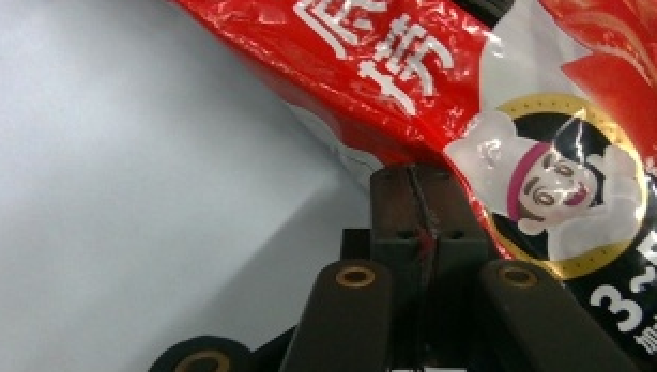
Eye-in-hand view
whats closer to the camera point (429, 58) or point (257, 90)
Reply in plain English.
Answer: That's point (429, 58).
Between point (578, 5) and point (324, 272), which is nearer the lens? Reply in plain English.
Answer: Pretty sure it's point (324, 272).
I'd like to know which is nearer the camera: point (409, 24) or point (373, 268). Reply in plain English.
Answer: Closer: point (373, 268)
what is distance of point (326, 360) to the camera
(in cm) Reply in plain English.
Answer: Maybe 5.4 cm.
